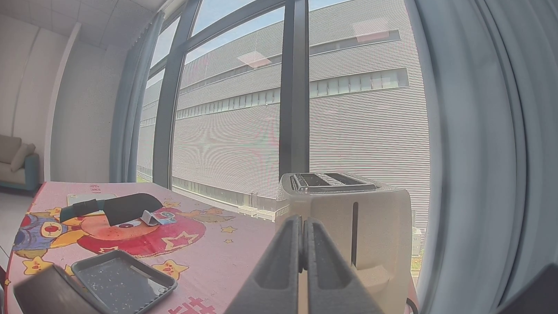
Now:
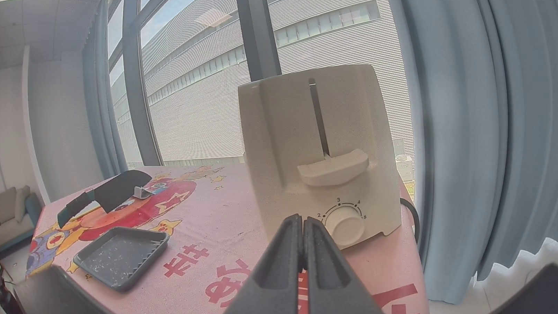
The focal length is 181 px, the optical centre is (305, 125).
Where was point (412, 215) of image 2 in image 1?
[414, 307]
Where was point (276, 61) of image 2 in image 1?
[304, 112]
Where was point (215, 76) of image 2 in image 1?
[242, 113]
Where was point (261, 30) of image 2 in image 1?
[294, 80]
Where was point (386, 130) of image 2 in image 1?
[409, 246]
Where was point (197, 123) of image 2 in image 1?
[214, 152]
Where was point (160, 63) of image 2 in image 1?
[195, 84]
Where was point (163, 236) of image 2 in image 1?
[170, 281]
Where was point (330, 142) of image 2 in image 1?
[357, 256]
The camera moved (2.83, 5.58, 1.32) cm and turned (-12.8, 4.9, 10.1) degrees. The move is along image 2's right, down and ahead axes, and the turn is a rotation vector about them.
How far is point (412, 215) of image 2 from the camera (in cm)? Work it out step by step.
In image 1: (414, 307)
Lens distortion: too large to triangulate
Depth by eye ~ 18.5 cm
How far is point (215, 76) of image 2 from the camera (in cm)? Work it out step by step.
In image 1: (242, 113)
Lens distortion: too large to triangulate
Depth by eye ~ 89.5 cm
